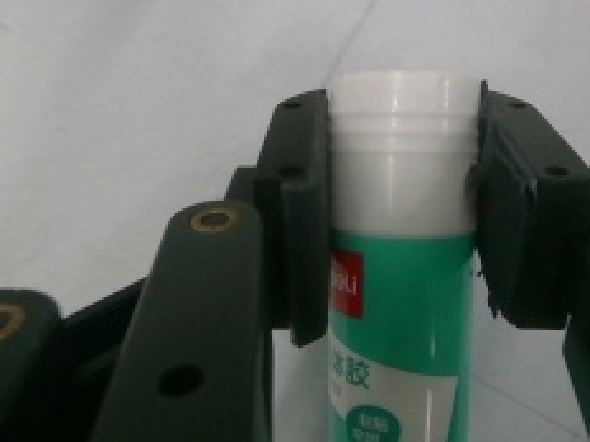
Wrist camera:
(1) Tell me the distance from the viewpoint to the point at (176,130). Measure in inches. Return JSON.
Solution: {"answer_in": 5.5}
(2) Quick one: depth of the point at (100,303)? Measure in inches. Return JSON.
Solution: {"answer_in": 3.2}
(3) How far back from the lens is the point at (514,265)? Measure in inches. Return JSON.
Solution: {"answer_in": 3.2}
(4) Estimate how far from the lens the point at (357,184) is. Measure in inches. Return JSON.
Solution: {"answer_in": 3.9}
